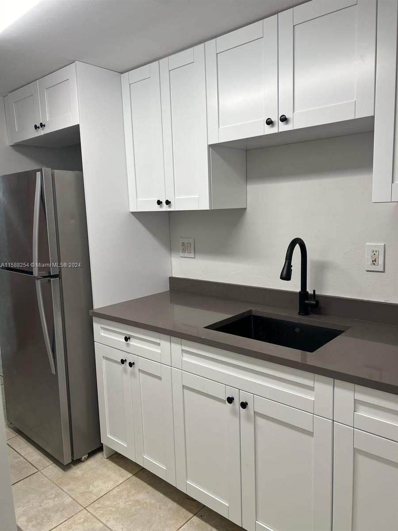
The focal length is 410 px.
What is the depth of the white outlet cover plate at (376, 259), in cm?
179.9
